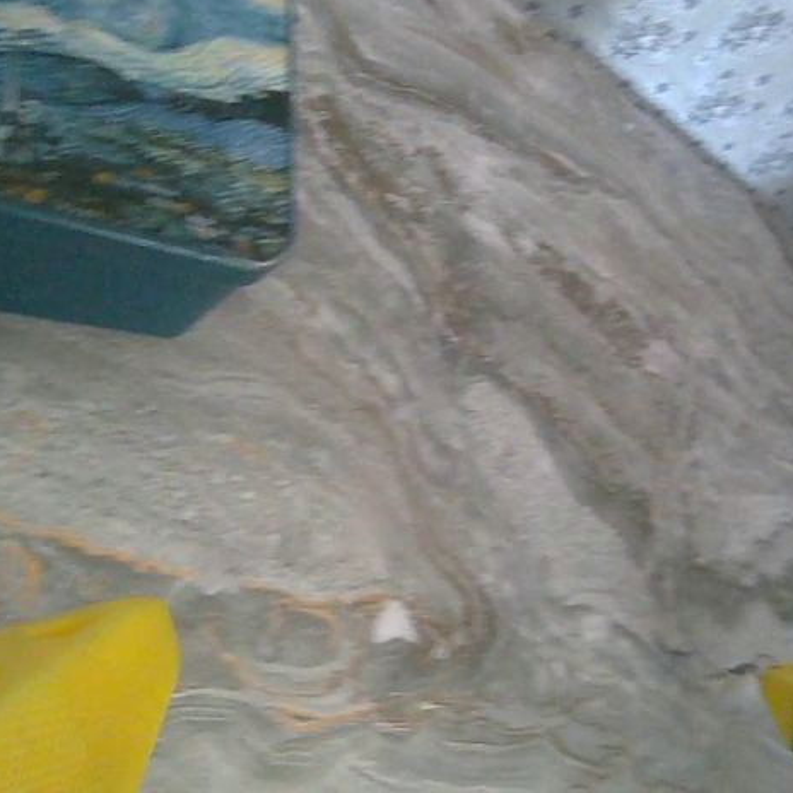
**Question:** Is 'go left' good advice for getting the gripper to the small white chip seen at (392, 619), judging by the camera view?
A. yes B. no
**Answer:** A

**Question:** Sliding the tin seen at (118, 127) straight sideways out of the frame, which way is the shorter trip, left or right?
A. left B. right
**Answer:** A

